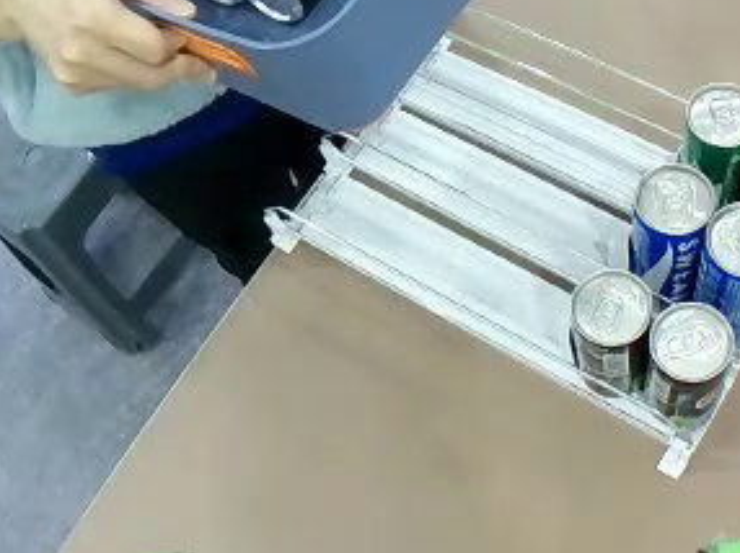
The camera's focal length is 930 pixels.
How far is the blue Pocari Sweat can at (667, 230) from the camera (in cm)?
58.5
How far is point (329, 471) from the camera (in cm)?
68.4
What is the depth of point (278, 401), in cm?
71.2
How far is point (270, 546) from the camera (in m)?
0.67
